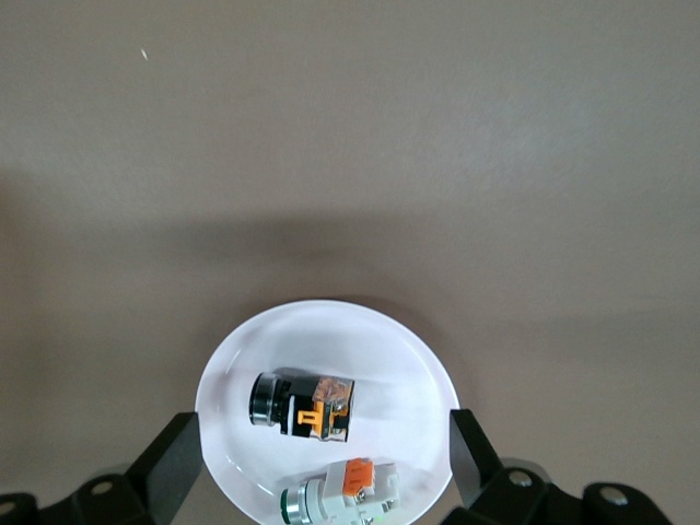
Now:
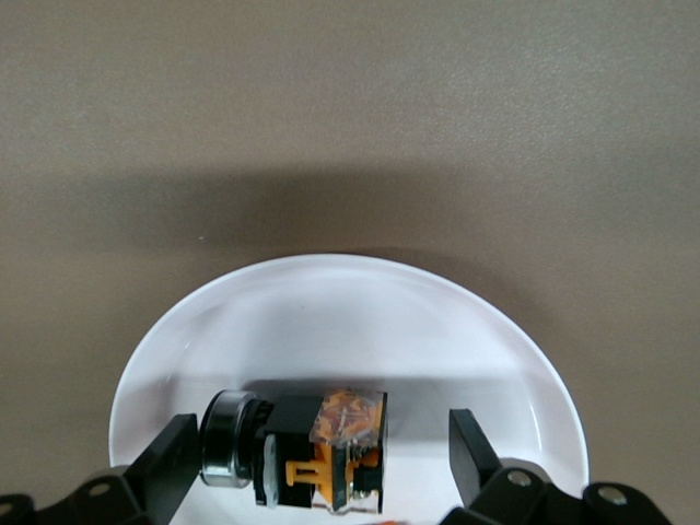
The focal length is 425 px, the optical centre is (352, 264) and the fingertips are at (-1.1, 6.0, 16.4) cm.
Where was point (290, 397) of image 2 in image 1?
[300, 379]
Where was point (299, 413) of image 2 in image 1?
[305, 387]
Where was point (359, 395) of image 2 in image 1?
[338, 381]
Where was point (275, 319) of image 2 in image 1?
[291, 336]
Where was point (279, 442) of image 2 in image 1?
[296, 400]
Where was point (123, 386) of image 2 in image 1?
[204, 376]
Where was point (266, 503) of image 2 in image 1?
[287, 433]
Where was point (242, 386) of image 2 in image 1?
[272, 374]
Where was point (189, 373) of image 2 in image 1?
[240, 366]
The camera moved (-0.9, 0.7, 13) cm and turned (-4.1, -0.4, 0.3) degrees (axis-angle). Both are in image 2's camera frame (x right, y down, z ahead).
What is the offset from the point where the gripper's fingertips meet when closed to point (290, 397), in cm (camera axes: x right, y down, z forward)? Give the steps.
Match in image 1: (300, 379)
Lens distortion: small
With the camera's turn undone = (300, 379) rotated by (4.1, 0.4, -0.3) degrees = (304, 347)
Parallax in y = 347 - 397 = -50 px
Pixels from centre = 347 - 264 = 83 px
Depth = (focal length · move down - pixels from centre · move ahead) / parallax = (425 · 0.7 - 83 · 13) / (-50) = (297.5 - 1079) / (-50) = -781.5 / (-50) = 15.6 cm
Right of the camera = (x - centre x) · depth / focal length = (290 - 352) · 15.6 / 425 = -2.3 cm
Down from the camera = (y - centre y) · depth / focal length = (397 - 264) · 15.6 / 425 = 4.9 cm
From the fingertips = (right, down, depth) - fingertips = (-2.3, 4.9, 15.6) - (-1.1, 6.0, 16.4) = (-1.2, -1.1, -0.8) cm
Between the fingers? maybe
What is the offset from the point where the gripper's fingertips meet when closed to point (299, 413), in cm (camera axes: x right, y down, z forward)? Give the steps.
Match in image 1: (305, 387)
Lens distortion: small
With the camera's turn undone = (305, 387) rotated by (4.1, 0.4, -0.3) degrees = (309, 355)
Parallax in y = 355 - 413 = -58 px
Pixels from centre = 355 - 264 = 91 px
Depth = (focal length · move down - pixels from centre · move ahead) / parallax = (425 · 0.7 - 91 · 13) / (-58) = (297.5 - 1183) / (-58) = -885.5 / (-58) = 15.3 cm
Right of the camera = (x - centre x) · depth / focal length = (299 - 352) · 15.3 / 425 = -1.9 cm
Down from the camera = (y - centre y) · depth / focal length = (413 - 264) · 15.3 / 425 = 5.4 cm
From the fingertips = (right, down, depth) - fingertips = (-1.9, 5.4, 15.3) - (-1.1, 6.0, 16.4) = (-0.8, -0.6, -1.1) cm
Between the fingers? yes
